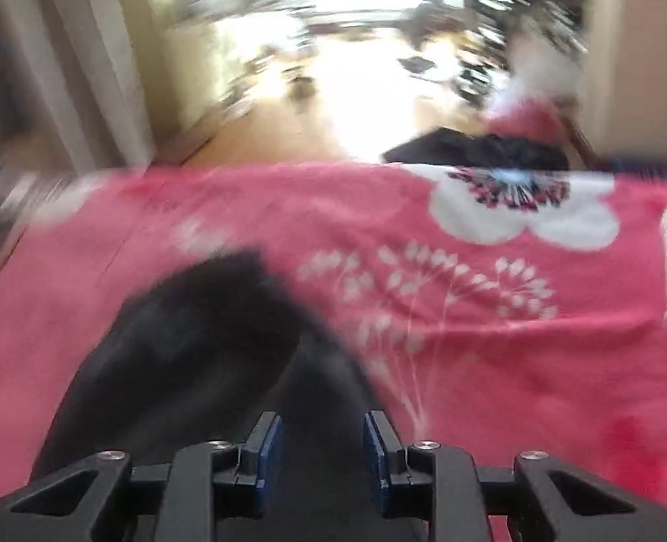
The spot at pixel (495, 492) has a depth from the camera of 3 in.
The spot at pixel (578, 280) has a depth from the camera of 15 in.
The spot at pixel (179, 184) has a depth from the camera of 21 in.
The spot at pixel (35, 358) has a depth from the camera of 14 in.
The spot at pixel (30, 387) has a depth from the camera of 13 in.
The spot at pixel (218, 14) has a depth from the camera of 66 in.
